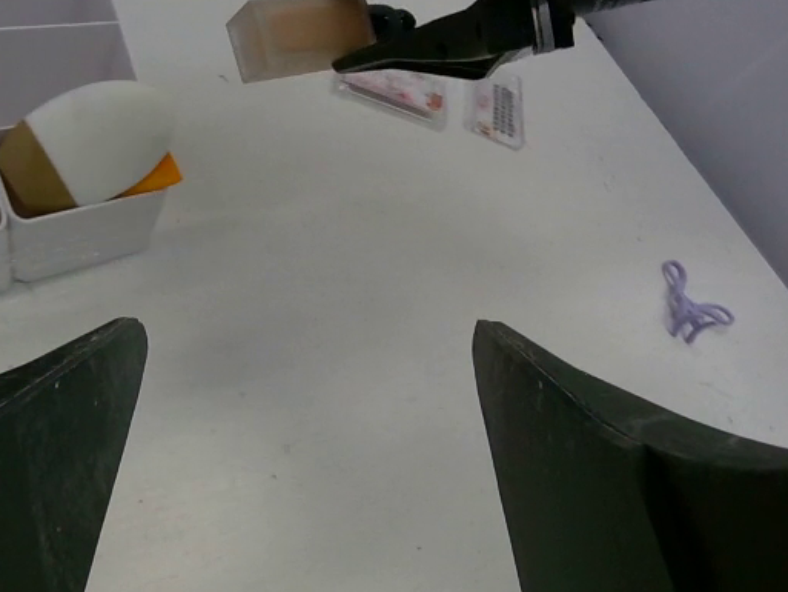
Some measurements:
- Turn this picture upside down. Is the bottle at (303,33) then on the left or right of the white cap at (85,145)?
- Left.
- If you faced the camera, which of your ears, right or left, would be farther from the white cap at (85,145)?
- Left.
